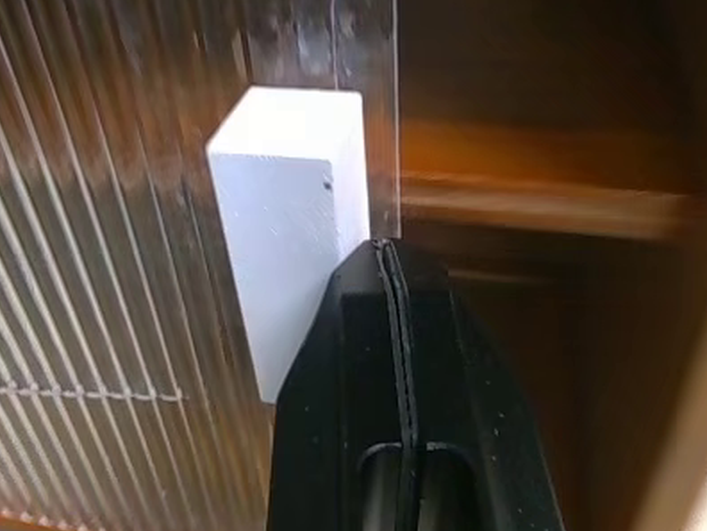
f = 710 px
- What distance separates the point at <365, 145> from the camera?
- 11.0 cm.
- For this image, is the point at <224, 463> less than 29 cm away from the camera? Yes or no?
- Yes.
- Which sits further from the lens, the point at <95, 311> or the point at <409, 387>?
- The point at <95, 311>.
